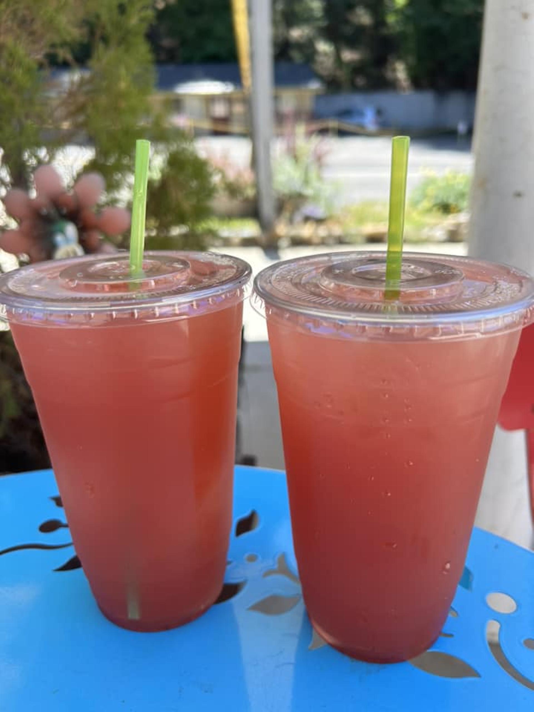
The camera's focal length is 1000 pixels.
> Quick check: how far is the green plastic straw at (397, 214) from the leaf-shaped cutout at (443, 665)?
0.190 meters
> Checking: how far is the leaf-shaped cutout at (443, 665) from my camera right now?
0.422 meters
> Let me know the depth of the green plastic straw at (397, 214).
0.387 meters
